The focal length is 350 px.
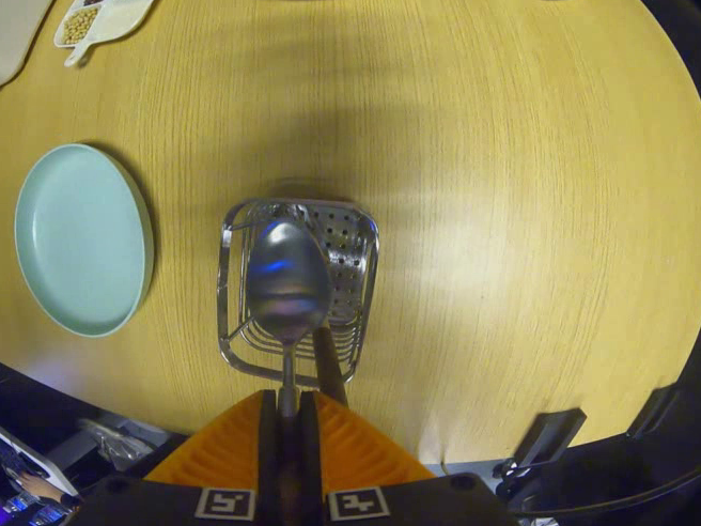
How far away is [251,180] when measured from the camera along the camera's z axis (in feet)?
0.810

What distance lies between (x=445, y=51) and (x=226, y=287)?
0.908ft

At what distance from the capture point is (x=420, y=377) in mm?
265

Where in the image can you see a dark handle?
[327,364]

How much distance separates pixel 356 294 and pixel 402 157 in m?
0.116

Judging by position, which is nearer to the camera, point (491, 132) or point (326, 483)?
point (326, 483)

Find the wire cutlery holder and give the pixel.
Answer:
(348,238)

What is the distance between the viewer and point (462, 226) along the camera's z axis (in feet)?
0.782

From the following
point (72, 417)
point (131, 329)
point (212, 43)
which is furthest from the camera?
point (72, 417)

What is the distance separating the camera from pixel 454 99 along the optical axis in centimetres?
22.3

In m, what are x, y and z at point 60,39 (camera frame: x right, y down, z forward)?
(-0.320, -0.309, 0.212)

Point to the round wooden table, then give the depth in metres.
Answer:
(510,183), 0.230 metres

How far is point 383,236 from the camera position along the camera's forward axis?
245mm

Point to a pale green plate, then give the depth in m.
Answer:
(82,235), 0.265 m

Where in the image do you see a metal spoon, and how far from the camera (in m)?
(289, 291), 0.137 m

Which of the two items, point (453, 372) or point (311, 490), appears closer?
point (311, 490)

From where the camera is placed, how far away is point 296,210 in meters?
0.239

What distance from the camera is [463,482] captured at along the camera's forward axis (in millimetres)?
68

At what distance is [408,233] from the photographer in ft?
0.796

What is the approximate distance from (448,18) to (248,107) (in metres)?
0.189

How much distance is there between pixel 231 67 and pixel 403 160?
0.164 m

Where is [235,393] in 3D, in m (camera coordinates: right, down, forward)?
(-0.101, 0.139, 0.289)
